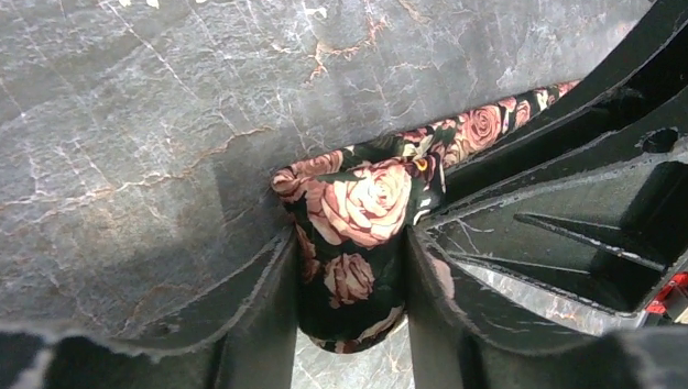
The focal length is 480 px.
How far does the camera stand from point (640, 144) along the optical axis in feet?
0.436

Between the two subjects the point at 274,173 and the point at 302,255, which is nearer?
the point at 302,255

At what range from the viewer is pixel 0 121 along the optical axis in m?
0.100

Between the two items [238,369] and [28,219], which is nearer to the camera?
[238,369]

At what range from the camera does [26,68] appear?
103mm

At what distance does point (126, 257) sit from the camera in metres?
0.118

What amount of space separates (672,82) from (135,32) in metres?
0.164

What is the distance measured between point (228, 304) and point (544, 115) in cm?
12.9

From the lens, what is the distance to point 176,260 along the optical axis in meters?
0.127

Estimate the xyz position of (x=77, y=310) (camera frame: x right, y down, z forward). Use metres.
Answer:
(-0.061, 0.026, 0.111)

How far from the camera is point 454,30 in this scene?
223mm

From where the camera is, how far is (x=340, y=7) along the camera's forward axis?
0.170 meters

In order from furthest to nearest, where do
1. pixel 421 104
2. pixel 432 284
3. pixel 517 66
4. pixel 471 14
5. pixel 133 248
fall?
1. pixel 517 66
2. pixel 471 14
3. pixel 421 104
4. pixel 133 248
5. pixel 432 284

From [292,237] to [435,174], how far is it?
0.058m

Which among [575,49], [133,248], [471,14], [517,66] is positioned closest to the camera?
[133,248]

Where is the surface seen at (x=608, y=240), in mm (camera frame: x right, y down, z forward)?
(86, 15, 152)

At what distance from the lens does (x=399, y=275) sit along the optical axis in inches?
5.18

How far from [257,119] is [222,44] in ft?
0.077

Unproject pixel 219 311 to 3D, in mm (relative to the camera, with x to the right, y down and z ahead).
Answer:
(-22, 20, 84)

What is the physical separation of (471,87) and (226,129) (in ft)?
0.462

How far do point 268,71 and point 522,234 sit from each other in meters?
0.098

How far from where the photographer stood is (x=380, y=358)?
185mm

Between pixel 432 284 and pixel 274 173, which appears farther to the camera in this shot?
pixel 274 173
